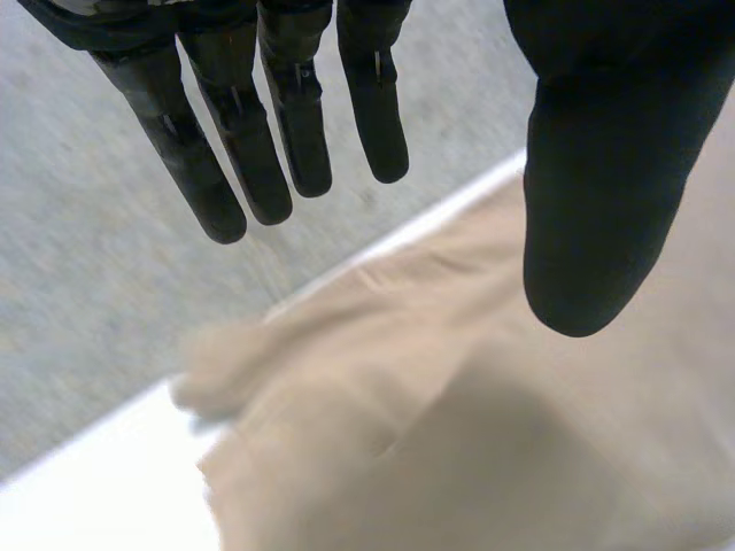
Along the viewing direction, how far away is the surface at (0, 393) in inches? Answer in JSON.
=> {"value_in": 21.1}
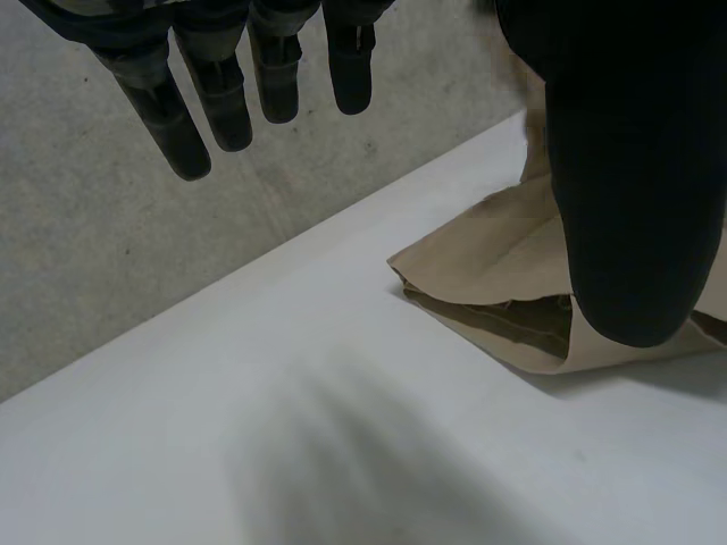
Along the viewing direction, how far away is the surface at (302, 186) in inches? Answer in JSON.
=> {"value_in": 29.0}
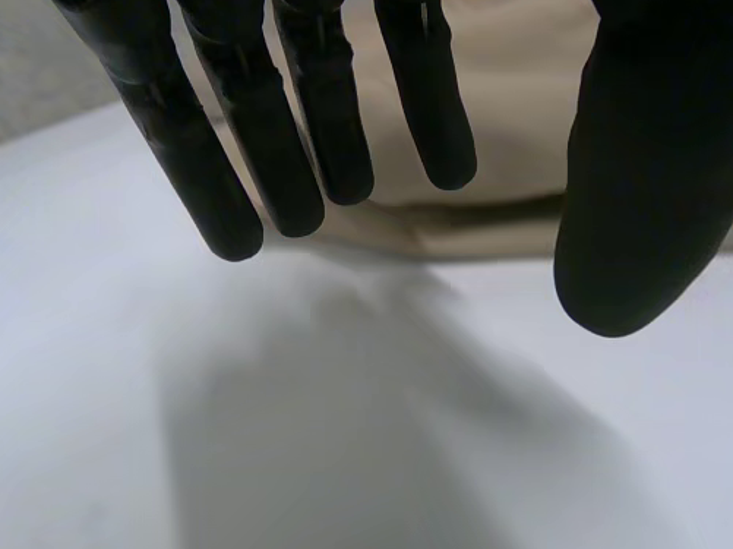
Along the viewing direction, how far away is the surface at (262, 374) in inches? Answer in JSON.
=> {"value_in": 7.2}
